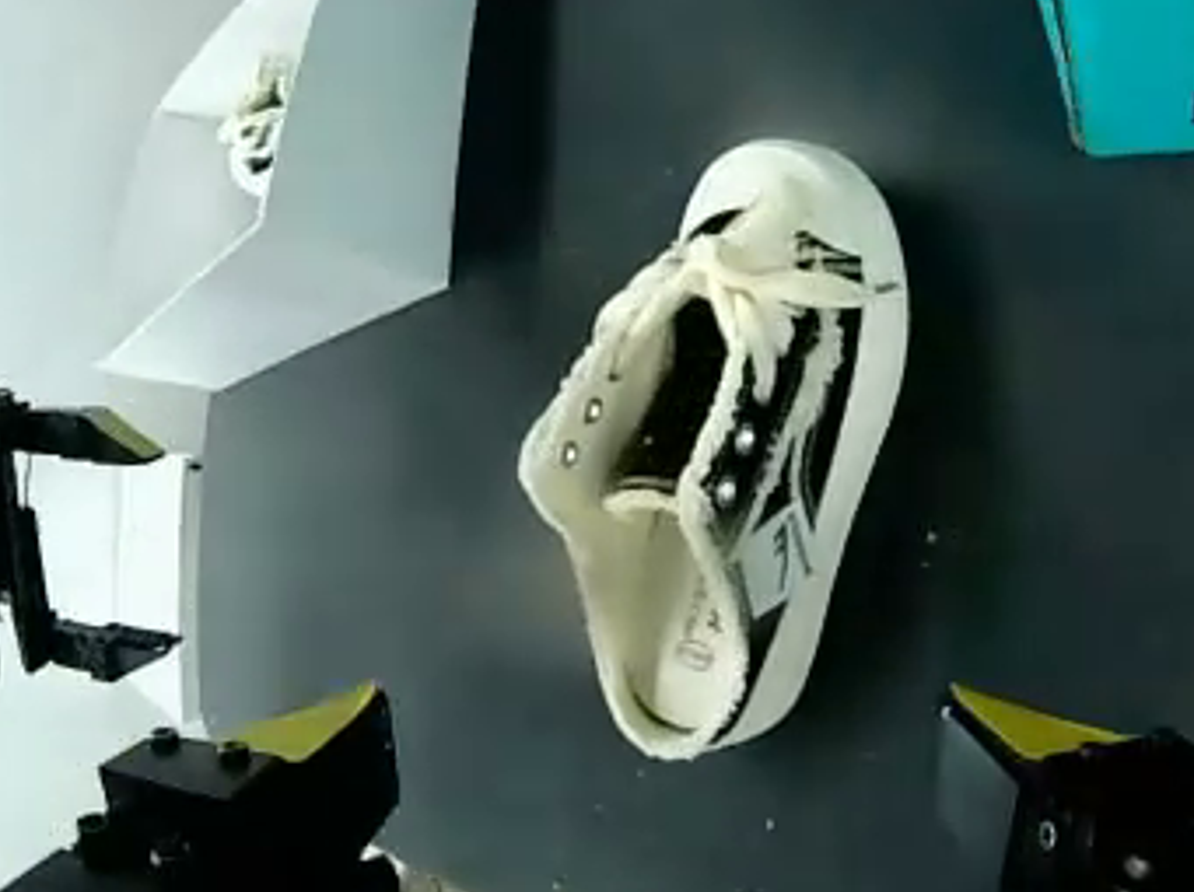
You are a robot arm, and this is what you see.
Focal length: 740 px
In camera coordinates, the sneaker at pixel (709, 439) has a depth of 228mm.
The width of the sneaker at pixel (709, 439) is 122mm.
